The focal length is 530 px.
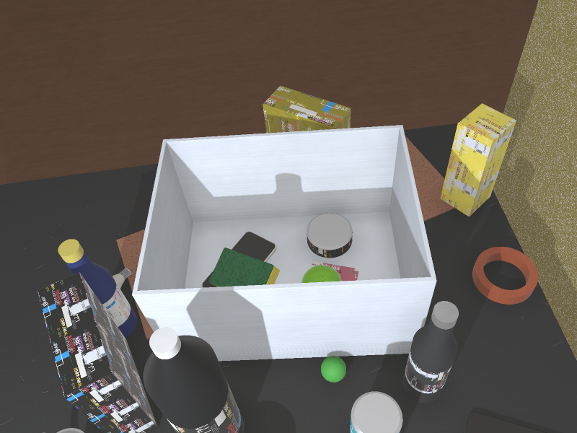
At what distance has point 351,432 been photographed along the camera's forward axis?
0.711 metres

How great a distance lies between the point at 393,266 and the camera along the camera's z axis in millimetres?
957

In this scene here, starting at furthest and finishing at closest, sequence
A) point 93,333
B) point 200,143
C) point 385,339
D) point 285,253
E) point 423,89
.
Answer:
1. point 423,89
2. point 285,253
3. point 200,143
4. point 385,339
5. point 93,333

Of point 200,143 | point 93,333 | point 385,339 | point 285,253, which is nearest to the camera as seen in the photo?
point 93,333

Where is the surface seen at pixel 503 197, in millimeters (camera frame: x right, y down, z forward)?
(511, -45, 1260)

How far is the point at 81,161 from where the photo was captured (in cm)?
252.6

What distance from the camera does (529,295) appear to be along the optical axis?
2.958 feet

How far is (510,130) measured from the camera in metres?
0.901

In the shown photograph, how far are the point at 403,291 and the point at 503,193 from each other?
2.215 ft

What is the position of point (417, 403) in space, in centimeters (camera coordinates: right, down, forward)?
(19.6, 28.4, 80.8)

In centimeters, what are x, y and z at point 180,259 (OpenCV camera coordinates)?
(-19.2, 7.6, 94.1)

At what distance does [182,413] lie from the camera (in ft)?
2.007

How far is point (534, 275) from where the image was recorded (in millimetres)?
905

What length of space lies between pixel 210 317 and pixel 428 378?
1.038 ft

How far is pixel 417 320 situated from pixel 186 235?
1.493ft

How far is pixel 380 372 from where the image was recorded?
0.841 metres

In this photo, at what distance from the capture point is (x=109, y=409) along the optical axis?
702 millimetres

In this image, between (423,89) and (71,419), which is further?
(423,89)

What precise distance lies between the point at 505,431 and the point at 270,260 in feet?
1.538

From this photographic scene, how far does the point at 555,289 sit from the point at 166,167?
0.801 metres

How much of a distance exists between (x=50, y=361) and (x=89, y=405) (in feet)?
0.881

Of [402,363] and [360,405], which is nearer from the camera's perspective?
[360,405]

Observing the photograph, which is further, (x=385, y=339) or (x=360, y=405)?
(x=385, y=339)
